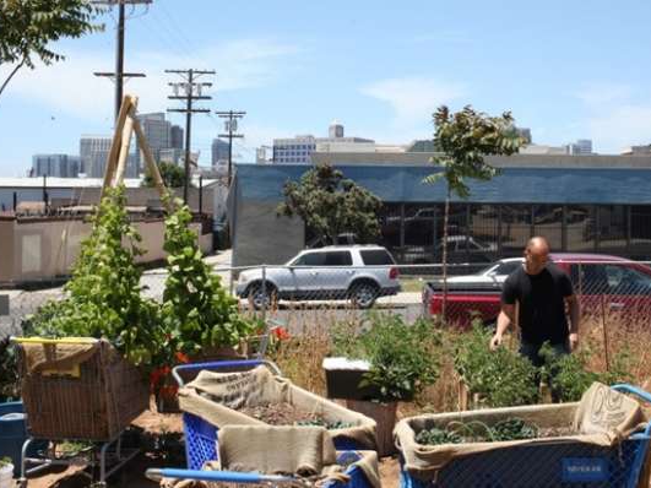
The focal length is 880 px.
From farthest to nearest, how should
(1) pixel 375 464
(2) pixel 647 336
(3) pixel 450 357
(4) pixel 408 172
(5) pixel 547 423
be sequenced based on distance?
(4) pixel 408 172 → (2) pixel 647 336 → (3) pixel 450 357 → (5) pixel 547 423 → (1) pixel 375 464

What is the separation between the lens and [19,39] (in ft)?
30.7

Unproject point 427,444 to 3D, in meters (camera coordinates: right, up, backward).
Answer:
(0.54, -1.06, -4.64)

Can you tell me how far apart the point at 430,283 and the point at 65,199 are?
62674 mm

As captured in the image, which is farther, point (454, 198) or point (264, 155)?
point (264, 155)

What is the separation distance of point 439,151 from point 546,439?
8794 mm

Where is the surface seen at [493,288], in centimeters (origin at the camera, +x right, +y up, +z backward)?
(262, -70, -1376)

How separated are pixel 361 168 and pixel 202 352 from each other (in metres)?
26.6

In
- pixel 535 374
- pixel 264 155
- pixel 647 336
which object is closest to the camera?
pixel 535 374

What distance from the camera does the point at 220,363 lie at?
20.9ft

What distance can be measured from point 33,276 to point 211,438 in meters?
24.5

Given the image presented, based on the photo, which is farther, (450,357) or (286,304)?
(286,304)

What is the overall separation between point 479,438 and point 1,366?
17.1 ft

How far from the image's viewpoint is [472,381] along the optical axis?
21.4 ft

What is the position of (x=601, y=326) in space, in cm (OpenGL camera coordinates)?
(321, -96, -1029)

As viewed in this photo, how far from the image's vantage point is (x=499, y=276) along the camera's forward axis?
14.9m

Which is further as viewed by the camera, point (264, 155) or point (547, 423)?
point (264, 155)

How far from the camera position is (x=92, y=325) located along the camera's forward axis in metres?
6.68

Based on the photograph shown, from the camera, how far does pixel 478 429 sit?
4968 millimetres

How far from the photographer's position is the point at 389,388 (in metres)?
7.04

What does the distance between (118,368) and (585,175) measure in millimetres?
30206

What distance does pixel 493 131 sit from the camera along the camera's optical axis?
39.7 feet

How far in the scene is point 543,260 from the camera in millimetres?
7174
